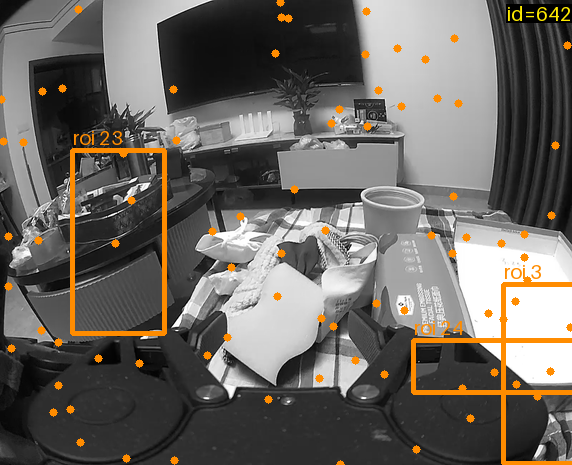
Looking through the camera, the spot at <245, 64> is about 1.39m away.
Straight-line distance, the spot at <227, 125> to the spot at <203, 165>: 0.35m.
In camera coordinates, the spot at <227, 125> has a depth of 1.64m.
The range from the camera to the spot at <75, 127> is 2.41m.
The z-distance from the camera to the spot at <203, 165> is 1.57m.
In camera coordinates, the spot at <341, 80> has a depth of 1.33m.
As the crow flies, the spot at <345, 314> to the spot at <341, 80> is 1.53m.
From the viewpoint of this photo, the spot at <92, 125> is 2.61m away.
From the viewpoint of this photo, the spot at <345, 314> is 0.28m away.
